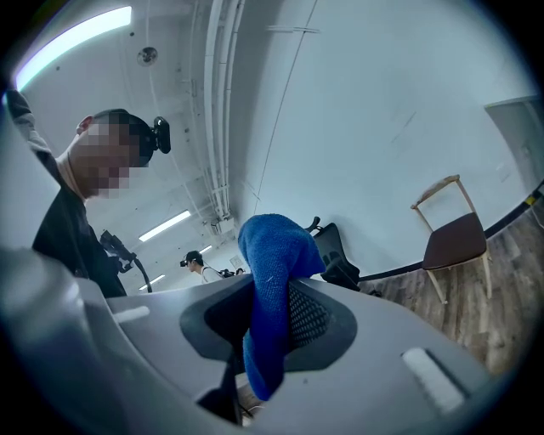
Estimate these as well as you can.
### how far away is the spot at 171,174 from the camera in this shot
~2.28 metres

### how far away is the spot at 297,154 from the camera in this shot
~1.36 metres

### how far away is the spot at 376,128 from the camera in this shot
~0.68 metres

